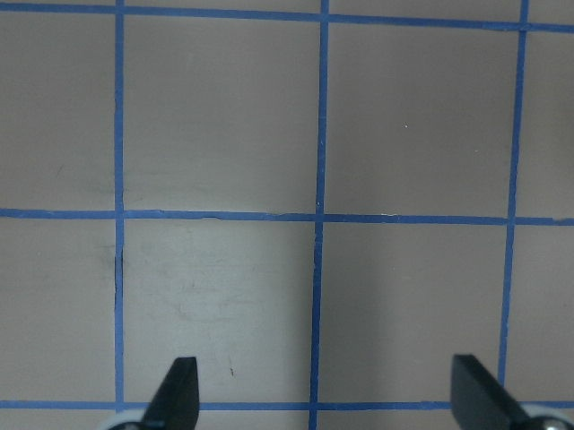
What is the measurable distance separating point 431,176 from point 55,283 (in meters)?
0.479

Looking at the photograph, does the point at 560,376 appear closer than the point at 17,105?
No

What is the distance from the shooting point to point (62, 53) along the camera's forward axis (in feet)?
1.594

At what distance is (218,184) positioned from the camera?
0.504m

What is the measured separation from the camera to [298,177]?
0.507 meters

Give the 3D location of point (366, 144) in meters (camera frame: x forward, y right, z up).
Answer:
(0.508, 0.092, 0.085)

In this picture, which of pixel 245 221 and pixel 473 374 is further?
pixel 245 221

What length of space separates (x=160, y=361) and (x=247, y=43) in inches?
15.85

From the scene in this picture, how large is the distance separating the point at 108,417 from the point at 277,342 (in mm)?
230

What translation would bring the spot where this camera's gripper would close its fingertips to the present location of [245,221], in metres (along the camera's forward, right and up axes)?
(0.347, -0.068, 0.049)

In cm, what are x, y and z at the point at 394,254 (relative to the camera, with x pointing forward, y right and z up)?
(51.8, 12.9, -5.1)

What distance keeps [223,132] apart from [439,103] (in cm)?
26.5

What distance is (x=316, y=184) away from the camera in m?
0.509

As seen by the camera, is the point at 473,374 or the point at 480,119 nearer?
the point at 473,374

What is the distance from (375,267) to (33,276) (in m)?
0.417

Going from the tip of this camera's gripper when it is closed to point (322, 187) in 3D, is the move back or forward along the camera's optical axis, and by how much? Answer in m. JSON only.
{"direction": "forward", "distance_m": 0.349}

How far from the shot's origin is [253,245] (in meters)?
0.510

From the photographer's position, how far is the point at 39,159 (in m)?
0.493

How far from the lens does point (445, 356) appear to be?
529 millimetres

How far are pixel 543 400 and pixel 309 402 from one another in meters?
0.305

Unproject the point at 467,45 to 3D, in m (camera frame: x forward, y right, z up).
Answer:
(0.505, 0.216, 0.207)

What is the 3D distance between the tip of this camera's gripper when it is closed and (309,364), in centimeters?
38.5

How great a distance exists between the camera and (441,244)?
20.45 inches

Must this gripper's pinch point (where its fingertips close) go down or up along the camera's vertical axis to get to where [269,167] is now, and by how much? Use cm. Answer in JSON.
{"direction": "up", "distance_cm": 11.5}

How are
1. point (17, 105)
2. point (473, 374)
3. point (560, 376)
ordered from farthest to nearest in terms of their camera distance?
1. point (560, 376)
2. point (17, 105)
3. point (473, 374)

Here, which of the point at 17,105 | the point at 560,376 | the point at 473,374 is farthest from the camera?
the point at 560,376

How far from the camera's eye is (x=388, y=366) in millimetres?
526
